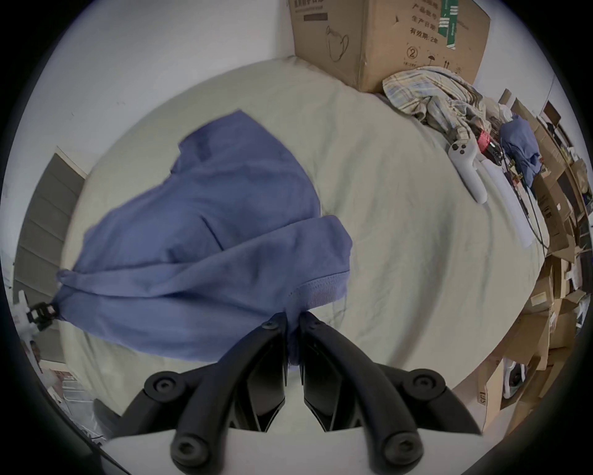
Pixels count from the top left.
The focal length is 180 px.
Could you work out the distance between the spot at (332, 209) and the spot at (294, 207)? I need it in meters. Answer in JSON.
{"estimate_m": 0.046}
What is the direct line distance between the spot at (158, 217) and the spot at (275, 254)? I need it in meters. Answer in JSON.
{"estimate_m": 0.199}
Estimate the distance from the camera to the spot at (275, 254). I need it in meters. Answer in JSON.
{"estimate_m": 0.190}
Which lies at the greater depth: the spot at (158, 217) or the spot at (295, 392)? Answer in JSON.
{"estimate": "spot at (158, 217)"}
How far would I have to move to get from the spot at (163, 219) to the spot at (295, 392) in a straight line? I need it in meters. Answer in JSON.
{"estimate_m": 0.286}
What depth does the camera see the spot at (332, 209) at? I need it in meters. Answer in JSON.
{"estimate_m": 0.208}
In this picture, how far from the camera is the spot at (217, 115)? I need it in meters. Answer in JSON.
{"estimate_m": 0.331}
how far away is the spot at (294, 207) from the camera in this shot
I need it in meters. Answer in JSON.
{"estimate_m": 0.207}
